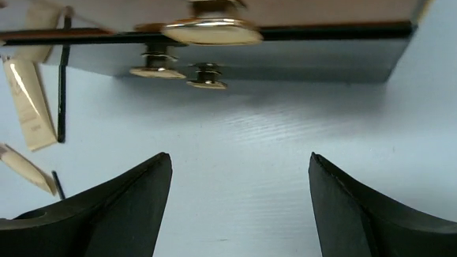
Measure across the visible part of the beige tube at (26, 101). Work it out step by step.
Physical size ≈ 3.8 cm
Endpoints: (15, 105), (43, 96)
Size in pixels = √((43 − 15)² + (105 − 96)²) = 29 px
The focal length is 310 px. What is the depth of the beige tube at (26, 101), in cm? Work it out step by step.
Distance = focal length × physical size / size in pixels = 310 × 3.8 / 29 = 40.6 cm
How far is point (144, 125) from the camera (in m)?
0.375
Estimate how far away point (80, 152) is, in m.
0.408
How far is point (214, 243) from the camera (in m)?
0.341
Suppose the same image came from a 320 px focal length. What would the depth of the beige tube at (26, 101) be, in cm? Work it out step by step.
Distance = focal length × physical size / size in pixels = 320 × 3.8 / 29 = 41.9 cm
